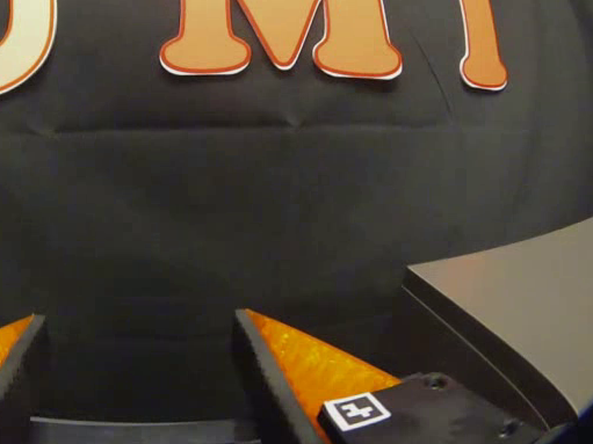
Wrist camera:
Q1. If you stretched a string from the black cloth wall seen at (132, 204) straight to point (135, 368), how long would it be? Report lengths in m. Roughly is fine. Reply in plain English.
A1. The black cloth wall seen at (132, 204) and point (135, 368) are 0.37 m apart.

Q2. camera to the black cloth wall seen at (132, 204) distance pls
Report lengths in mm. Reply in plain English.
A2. In this image, the depth of the black cloth wall seen at (132, 204) is roughly 476 mm.

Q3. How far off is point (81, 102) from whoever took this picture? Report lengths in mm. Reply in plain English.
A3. From where the picture was taken, point (81, 102) is about 398 mm away.

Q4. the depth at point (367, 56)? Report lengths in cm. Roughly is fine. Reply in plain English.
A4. The camera sees point (367, 56) at a depth of 50 cm.

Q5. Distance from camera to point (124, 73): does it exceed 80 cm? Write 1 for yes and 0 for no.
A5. 0

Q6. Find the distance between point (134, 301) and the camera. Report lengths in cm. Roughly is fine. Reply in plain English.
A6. The estimated depth of point (134, 301) from the camera is 54 cm.

